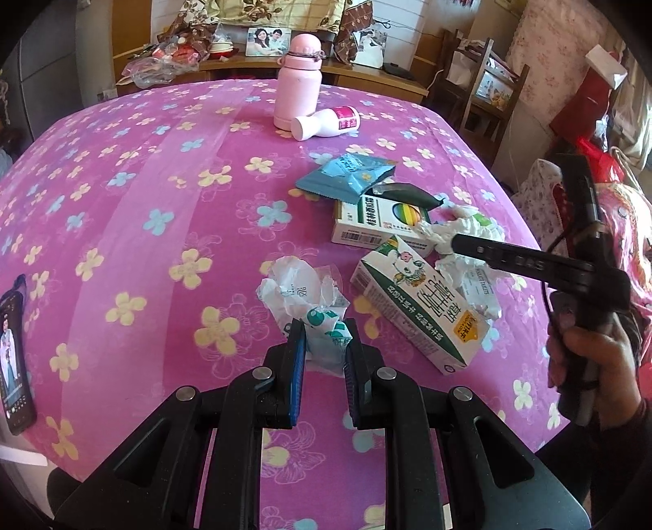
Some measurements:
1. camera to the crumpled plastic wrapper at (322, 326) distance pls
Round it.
4 in.
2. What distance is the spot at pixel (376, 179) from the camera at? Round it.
10 in.
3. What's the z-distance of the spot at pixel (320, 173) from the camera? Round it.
10 in.
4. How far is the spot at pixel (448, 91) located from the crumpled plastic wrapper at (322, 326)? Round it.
67 in.
